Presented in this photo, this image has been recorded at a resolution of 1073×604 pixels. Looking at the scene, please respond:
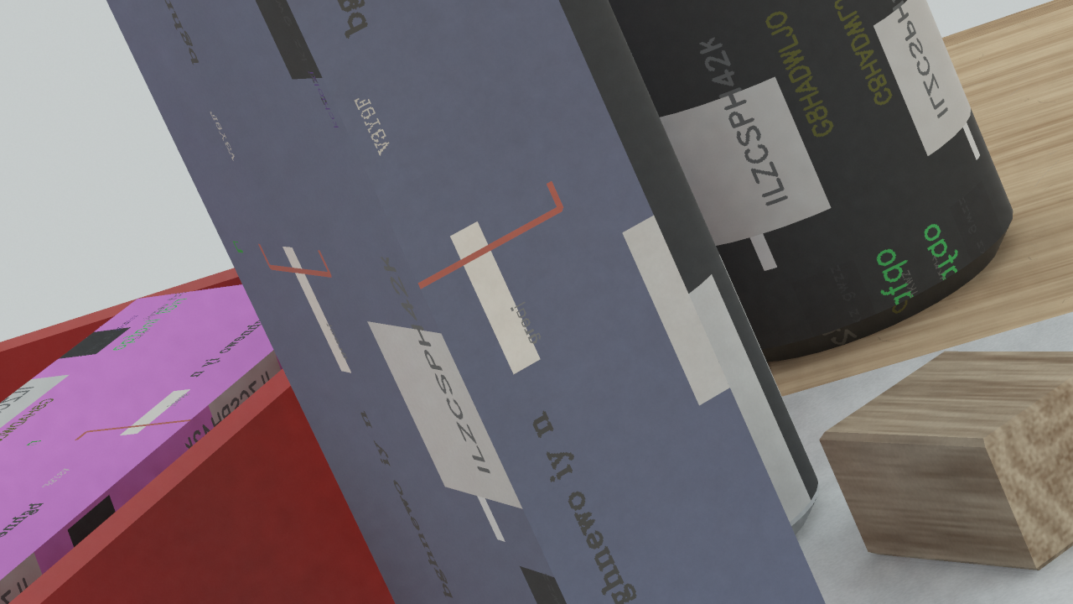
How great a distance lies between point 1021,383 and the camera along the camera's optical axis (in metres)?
0.565

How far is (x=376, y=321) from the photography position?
480mm

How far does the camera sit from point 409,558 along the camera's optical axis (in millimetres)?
529

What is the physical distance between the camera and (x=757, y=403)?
615 millimetres

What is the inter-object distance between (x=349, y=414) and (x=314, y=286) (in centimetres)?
2.9

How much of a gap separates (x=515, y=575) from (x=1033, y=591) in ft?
0.368

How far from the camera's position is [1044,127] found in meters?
0.847

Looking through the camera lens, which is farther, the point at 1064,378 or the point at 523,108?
the point at 1064,378

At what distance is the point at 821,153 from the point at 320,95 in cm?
28.4

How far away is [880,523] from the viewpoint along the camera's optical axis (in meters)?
0.585

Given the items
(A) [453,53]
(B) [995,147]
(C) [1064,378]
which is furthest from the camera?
(B) [995,147]

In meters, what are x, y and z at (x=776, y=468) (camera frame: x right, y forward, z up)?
(0.049, 0.617, -0.034)

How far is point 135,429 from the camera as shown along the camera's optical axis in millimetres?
619

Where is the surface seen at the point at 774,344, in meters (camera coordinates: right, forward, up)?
(0.058, 0.735, -0.010)

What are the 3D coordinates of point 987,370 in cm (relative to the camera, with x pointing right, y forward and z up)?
(8.6, 58.0, -1.3)

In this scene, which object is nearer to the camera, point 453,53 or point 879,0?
point 453,53

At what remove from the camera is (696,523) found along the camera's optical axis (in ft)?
1.554

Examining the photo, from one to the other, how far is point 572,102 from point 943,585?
150mm

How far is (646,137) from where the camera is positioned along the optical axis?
604mm

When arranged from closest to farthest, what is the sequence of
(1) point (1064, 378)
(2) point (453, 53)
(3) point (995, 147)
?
(2) point (453, 53), (1) point (1064, 378), (3) point (995, 147)

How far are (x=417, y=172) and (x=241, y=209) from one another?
0.071m

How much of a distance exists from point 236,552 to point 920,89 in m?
0.236

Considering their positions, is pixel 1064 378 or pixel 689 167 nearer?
pixel 1064 378
